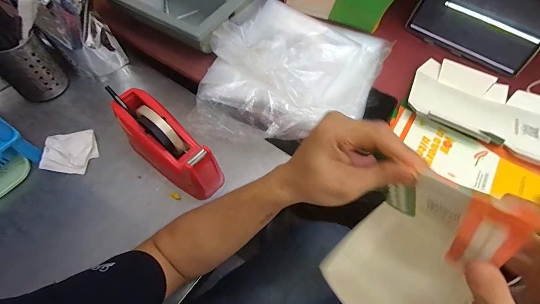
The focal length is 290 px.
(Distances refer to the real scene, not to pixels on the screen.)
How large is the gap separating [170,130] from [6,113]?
0.404m

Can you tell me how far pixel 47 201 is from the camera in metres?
0.491

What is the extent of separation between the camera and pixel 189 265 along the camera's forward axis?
35.3 cm

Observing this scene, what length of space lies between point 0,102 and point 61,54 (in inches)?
7.22

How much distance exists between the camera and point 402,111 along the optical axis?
55.5cm

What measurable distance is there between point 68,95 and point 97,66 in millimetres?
87

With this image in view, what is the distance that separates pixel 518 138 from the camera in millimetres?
534

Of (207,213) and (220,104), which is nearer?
(207,213)

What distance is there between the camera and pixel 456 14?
63.9 centimetres

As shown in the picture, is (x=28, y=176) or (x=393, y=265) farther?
(x=28, y=176)

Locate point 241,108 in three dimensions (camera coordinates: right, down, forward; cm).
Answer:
(-5.2, -8.0, 53.3)

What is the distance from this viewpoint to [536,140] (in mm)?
532

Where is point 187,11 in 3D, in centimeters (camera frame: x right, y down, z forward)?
(-18.2, -31.1, 63.6)

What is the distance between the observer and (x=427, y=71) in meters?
0.607

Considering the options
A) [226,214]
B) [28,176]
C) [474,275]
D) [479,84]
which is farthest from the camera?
[479,84]

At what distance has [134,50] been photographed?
63.5 centimetres

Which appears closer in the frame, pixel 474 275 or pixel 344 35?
pixel 474 275

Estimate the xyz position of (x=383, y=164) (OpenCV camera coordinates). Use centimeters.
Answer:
(8.7, 1.0, 22.2)

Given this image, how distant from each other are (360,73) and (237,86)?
0.247 metres

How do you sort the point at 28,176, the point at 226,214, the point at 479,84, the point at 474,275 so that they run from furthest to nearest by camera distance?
1. the point at 479,84
2. the point at 28,176
3. the point at 226,214
4. the point at 474,275

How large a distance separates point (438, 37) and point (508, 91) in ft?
0.645

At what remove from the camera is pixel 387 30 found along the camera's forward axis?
2.251 feet

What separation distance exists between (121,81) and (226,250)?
50.6cm
